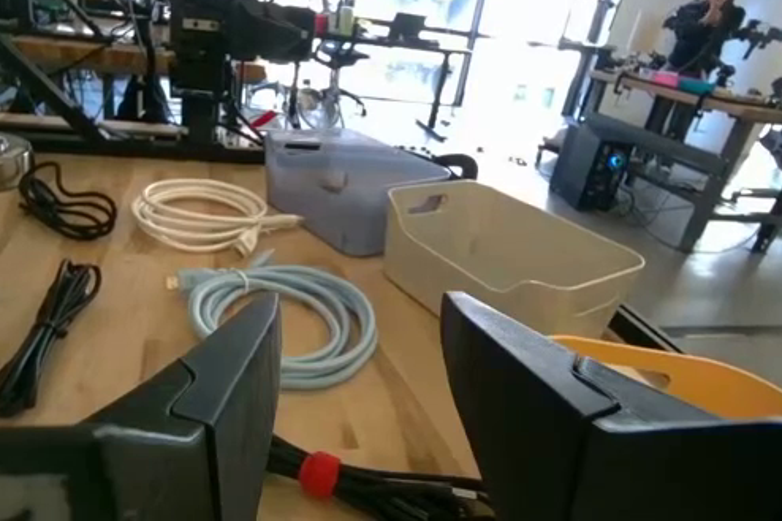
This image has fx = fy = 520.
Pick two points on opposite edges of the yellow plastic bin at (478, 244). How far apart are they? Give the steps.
Real span ≈ 20.1 cm
Edges: (387, 235), (633, 279)
Span in pixels = √((633 - 387)² + (279 - 235)²) = 250 px
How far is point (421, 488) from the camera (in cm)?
26.0
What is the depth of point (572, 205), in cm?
334.2
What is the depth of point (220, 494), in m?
0.064
